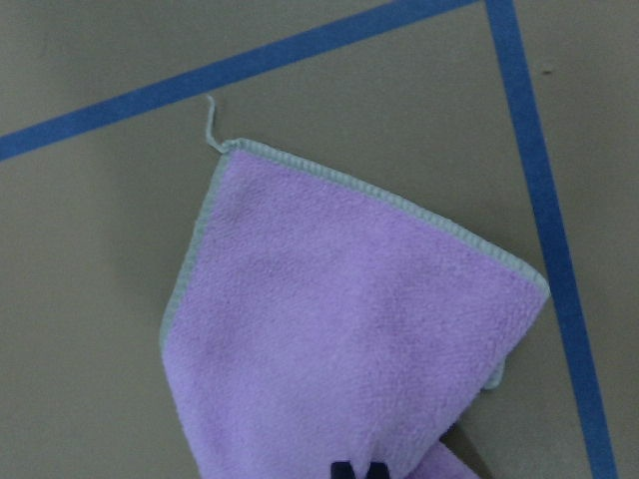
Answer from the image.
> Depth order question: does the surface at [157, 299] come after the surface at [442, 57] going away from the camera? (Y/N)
Y
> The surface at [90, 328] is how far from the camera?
around 216 mm
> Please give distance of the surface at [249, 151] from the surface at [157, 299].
around 80 mm
